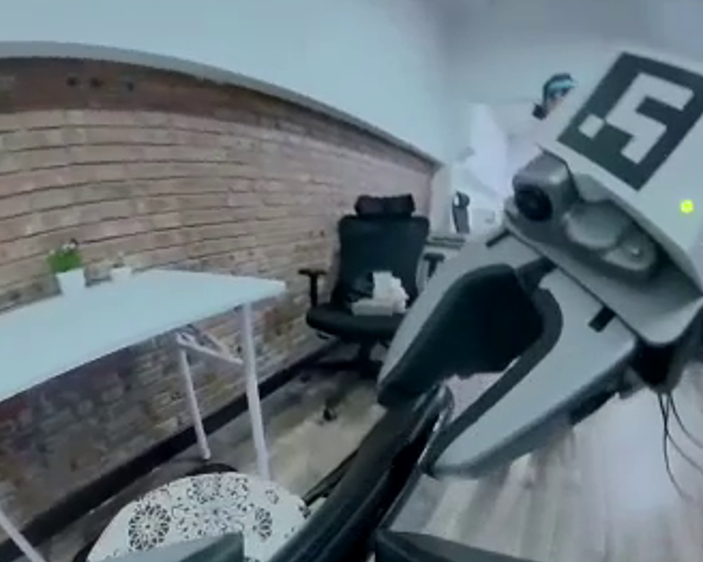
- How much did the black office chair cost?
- The photo can't tell us what the chair cost.
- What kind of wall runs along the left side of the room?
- A brick wall, painted plain above
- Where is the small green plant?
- The plant is in a white pot on the white table.
- Calculate the distance from the point at pixel (69, 344) to point (526, 543). Tell me briefly.
- Just about 52.5 in.
